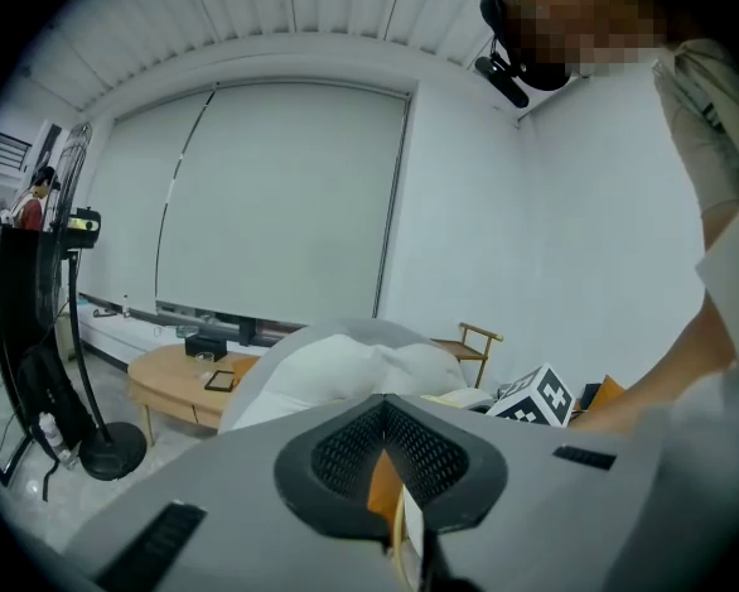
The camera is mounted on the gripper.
If I drew a straight line from the spot at pixel (x=483, y=351) to the spot at pixel (x=512, y=229), how long would it be (centimeters)? Reply in plain English.
Answer:
I'd say 93.8cm.
the depth at the spot at pixel (x=269, y=283) (centimeters)? Reply in plain English.
Answer:
Maybe 118.3cm.
Depth to the spot at pixel (x=390, y=159), please. Report lengths in centimeters. Reply in plain English.
Answer:
Roughly 120.9cm.
Need depth of the spot at pixel (x=512, y=229) from the camera. Report lengths in centimeters. Reply in plain English.
Answer:
I'd say 115.9cm.
Along the viewing direction, how far away is the spot at pixel (x=478, y=181) (centimeters)? Reply in plain English.
Answer:
110.7cm, roughly.
The spot at pixel (x=236, y=266) — depth (centimeters)? Reply in plain English.
Answer:
114.7cm from the camera.
